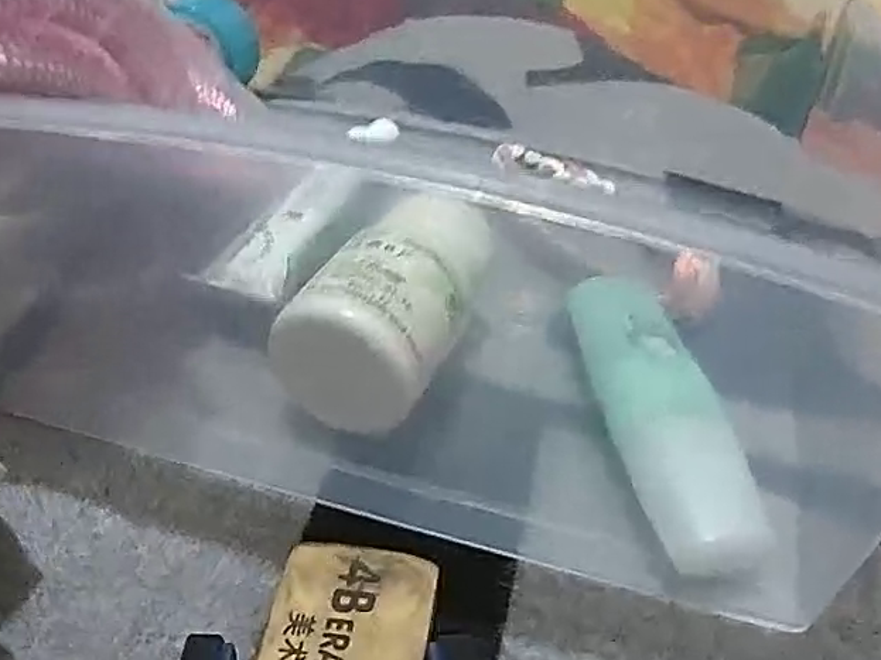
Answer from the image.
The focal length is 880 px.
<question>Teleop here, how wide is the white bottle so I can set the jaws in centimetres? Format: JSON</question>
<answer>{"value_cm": 2.1}</answer>
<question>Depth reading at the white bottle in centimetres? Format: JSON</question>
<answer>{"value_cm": 11.7}</answer>
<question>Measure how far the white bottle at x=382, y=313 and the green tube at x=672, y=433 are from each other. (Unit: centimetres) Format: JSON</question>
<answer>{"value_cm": 4.3}</answer>
